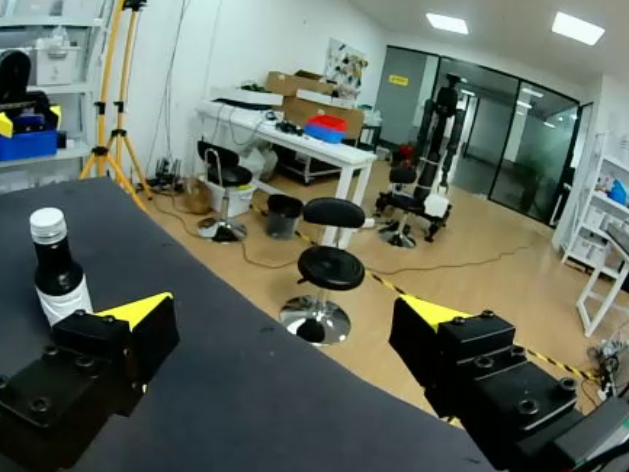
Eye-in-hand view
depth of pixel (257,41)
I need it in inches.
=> It's about 104.5 inches away.
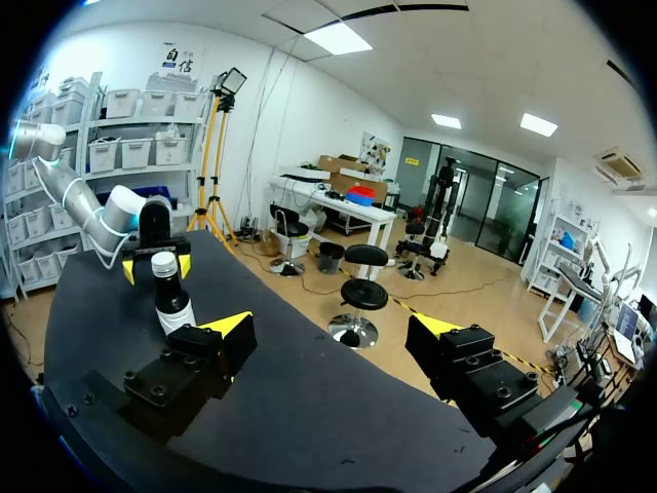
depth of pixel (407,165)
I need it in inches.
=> It's about 198.5 inches away.
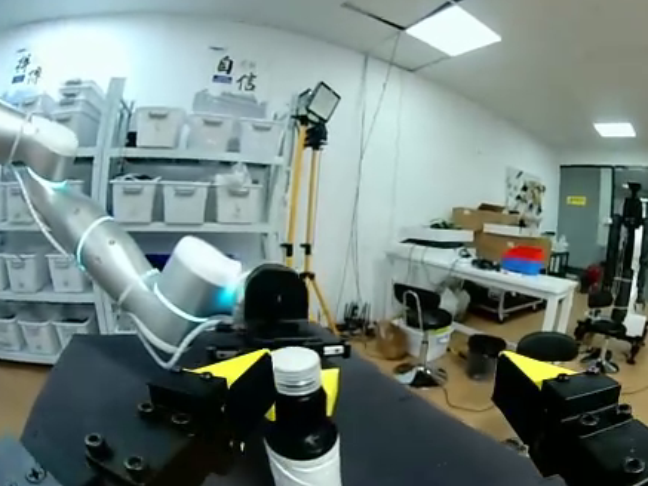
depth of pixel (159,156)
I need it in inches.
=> It's about 61.9 inches away.
